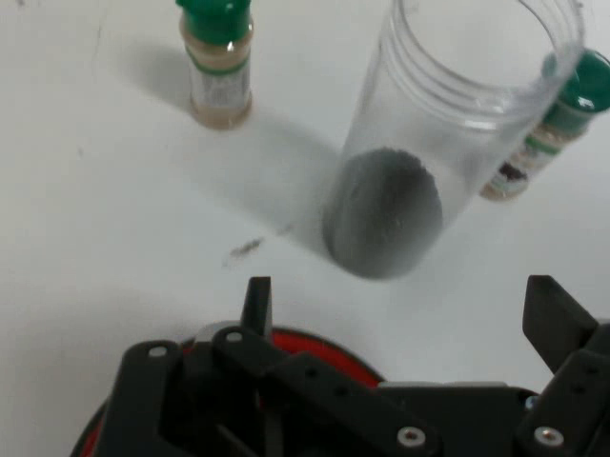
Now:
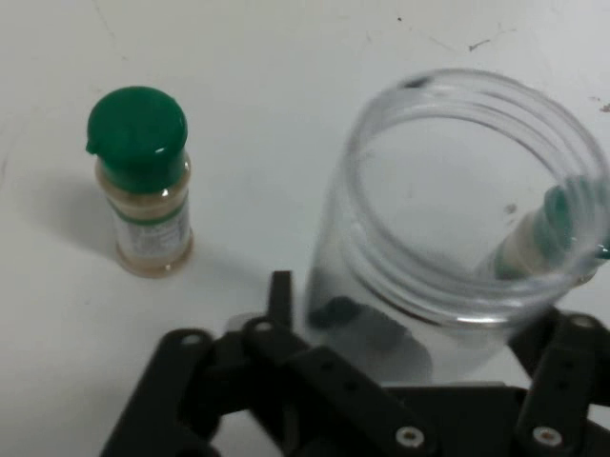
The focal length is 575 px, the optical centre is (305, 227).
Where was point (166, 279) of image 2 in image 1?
[229, 132]
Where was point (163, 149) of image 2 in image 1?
[232, 4]
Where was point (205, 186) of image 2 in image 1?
[263, 58]
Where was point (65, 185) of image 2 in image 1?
[148, 50]
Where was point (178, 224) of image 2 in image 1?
[242, 79]
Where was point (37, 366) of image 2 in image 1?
[128, 188]
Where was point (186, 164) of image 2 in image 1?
[250, 26]
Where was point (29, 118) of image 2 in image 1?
out of view
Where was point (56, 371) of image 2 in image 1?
[143, 194]
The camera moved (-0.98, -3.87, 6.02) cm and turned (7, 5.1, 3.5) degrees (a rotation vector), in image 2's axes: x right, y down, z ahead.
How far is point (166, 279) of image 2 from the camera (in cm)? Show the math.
Same point in image 1: (229, 132)
Lens distortion: small
Without the rotation = (229, 132) rotated by (-7, -5.1, -3.5) degrees = (174, 209)
Parallax in y = 209 - 279 = -70 px
Pixels from centre = 209 - 227 = -18 px
Depth = (focal length * move down - pixels from centre * move ahead) / parallax = (575 * (-3.87) - (-18) * 6.02) / (-70) = (-2225.25 - (-108.36)) / (-70) = -2116.89 / (-70) = 30.2 cm
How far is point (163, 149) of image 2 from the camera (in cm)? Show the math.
Same point in image 1: (232, 4)
Lens distortion: small
Without the rotation = (232, 4) rotated by (-7, -5.1, -3.5) degrees = (172, 85)
Parallax in y = 85 - 149 = -64 px
Pixels from centre = 85 - 227 = -142 px
Depth = (focal length * move down - pixels from centre * move ahead) / parallax = (575 * (-3.87) - (-142) * 6.02) / (-64) = (-2225.25 - (-854.84)) / (-64) = -1370.41 / (-64) = 21.4 cm
